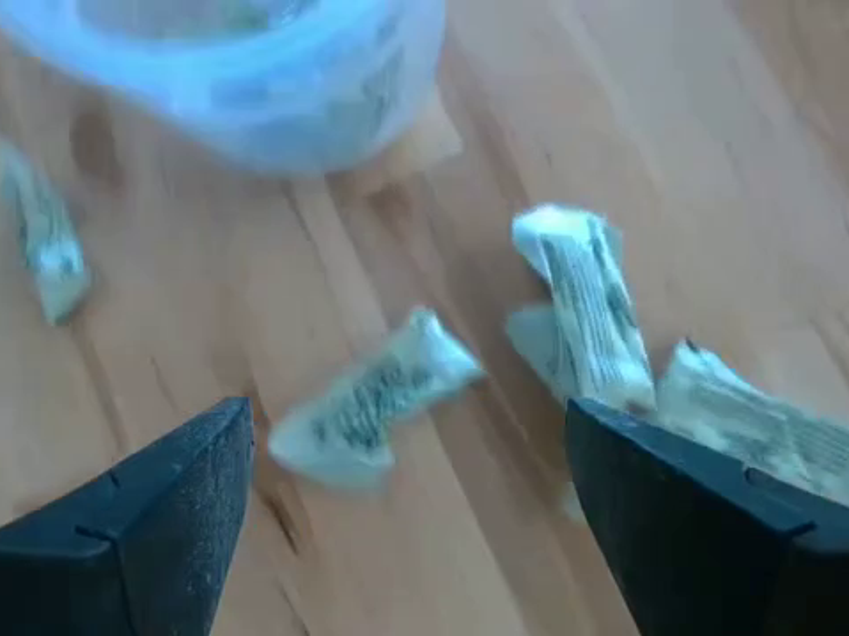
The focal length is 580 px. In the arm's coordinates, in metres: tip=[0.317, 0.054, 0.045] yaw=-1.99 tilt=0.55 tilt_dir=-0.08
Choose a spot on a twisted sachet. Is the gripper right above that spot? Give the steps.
Twisted sachet: at (371, 399)
Where the gripper would land: (438, 416)
Error right in the image ≈ -0.019 m
Error up in the image ≈ 0.005 m
Image right, in the arm's axes = (cos(yaw), sin(yaw)) = (cos(-1.99), sin(-1.99)) = (-0.407, -0.913)
Image up, in the arm's axes = (-sin(yaw), cos(yaw)) = (0.913, -0.407)
Move = error right × image right + error up × image up = -0.019 × (-0.407, -0.913) + 0.005 × (0.913, -0.407) = (0.012, 0.015) m
New position = tip + move = (0.317, 0.054) + (0.012, 0.015) = (0.329, 0.069) m
Length of the move = √(0.012² + 0.015²) = 0.019 m
Lined up (within 0.02 m)? 0.019 < 0.02, so yes
